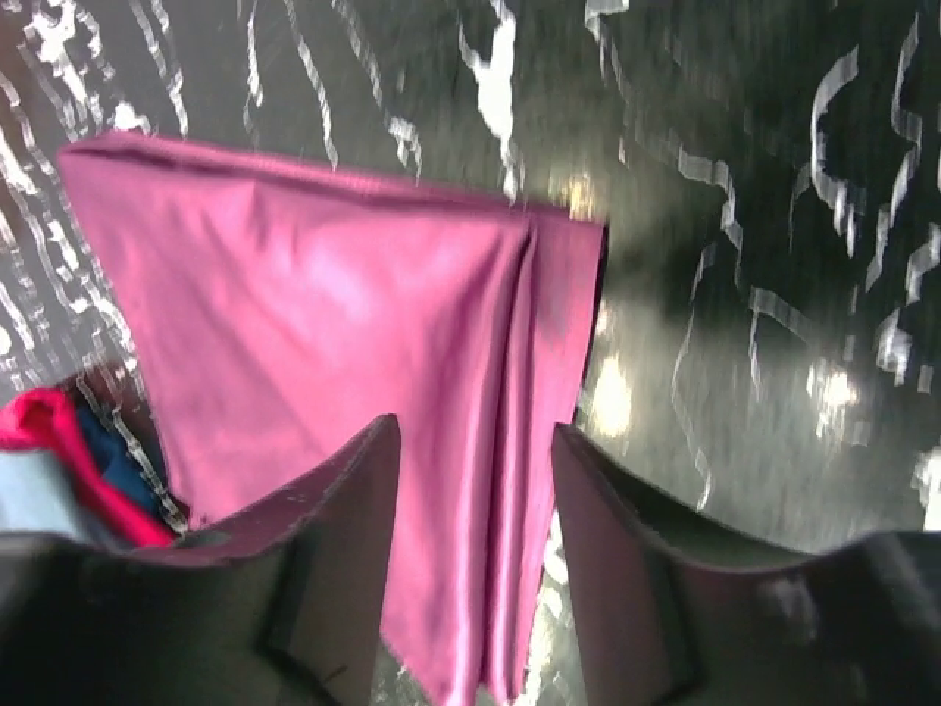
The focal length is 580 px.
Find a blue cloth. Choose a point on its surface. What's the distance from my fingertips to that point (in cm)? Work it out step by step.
Where the fingertips would meet: at (469, 434), depth ≈ 14.9 cm
Blue cloth: at (119, 469), depth ≈ 40.6 cm
Forward = object depth − fingertip depth = 40.6 − 14.9 = 25.7 cm
Right of the fingertips ≈ -25.2 cm
Down from the fingertips ≈ 5.9 cm
Total distance = √(forward² + right² + down²) = √(25.7² + (-25.2)² + 5.9²) = 36.5 cm
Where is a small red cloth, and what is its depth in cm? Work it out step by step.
Pixel: (40, 419)
Edges: (16, 399), (120, 536)
Size in the image = √((120 − 16)² + (536 − 399)²) = 172 px
Actual size ≈ 11.8 cm
Distance = focal length × actual size / size in the image = 580 × 11.8 / 172 = 39.8 cm
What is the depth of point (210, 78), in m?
0.218
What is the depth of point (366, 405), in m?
0.245
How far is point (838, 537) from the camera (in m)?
0.166
